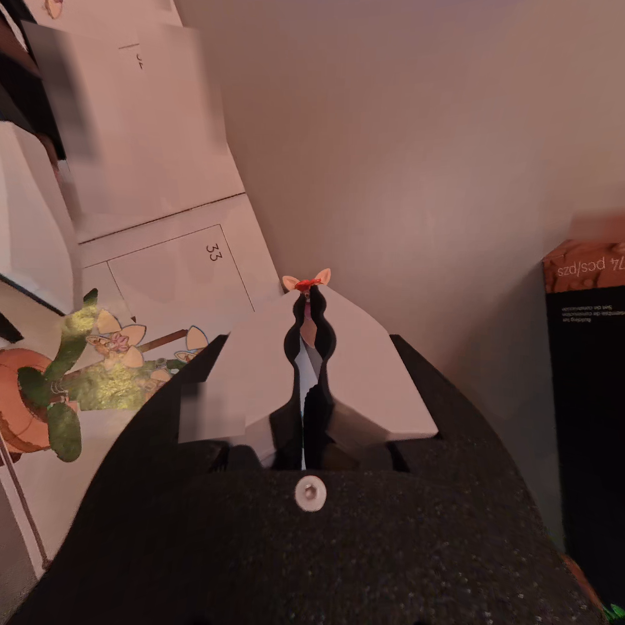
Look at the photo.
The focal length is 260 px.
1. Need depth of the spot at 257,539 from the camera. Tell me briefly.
Looks like 1.7 in.
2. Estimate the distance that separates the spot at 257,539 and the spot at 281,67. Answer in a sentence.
It's about 8.9 in.
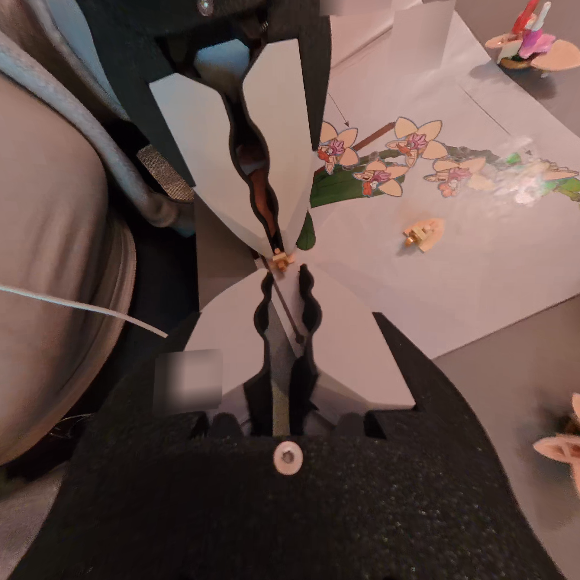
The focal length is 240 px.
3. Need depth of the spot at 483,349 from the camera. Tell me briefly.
Looks like 4.5 in.
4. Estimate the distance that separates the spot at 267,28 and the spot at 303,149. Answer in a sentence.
It's about 1.7 in.
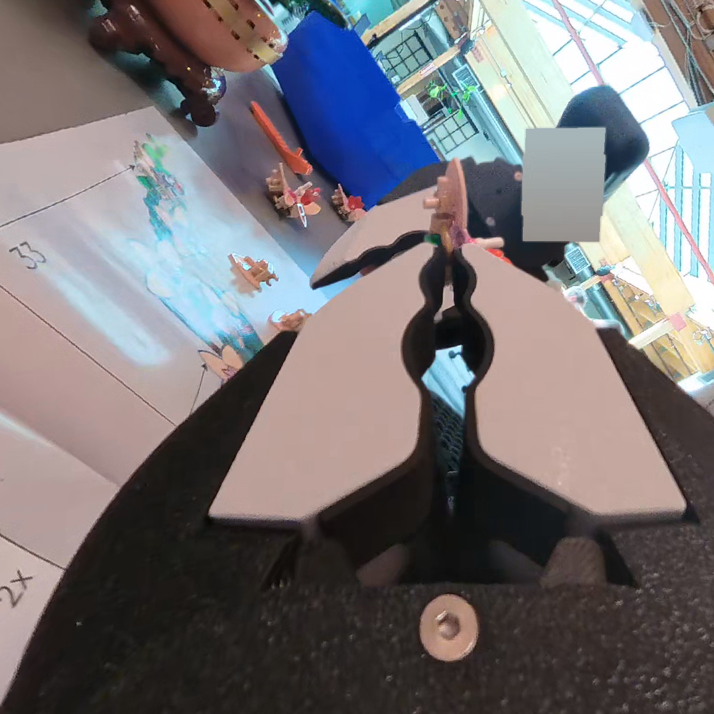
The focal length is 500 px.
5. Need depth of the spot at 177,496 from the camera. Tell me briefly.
Looks like 3.0 in.
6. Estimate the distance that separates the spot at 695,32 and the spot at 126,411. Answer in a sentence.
It's about 184.3 in.
